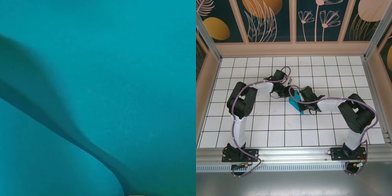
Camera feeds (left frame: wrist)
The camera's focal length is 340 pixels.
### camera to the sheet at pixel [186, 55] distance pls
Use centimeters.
9.4 cm.

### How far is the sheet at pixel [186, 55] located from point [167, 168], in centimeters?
3.2 cm.

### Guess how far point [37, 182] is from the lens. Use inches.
3.9 in.

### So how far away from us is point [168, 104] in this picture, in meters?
0.094 m.

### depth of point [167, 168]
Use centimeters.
9.3 cm.

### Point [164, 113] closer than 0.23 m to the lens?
Yes.

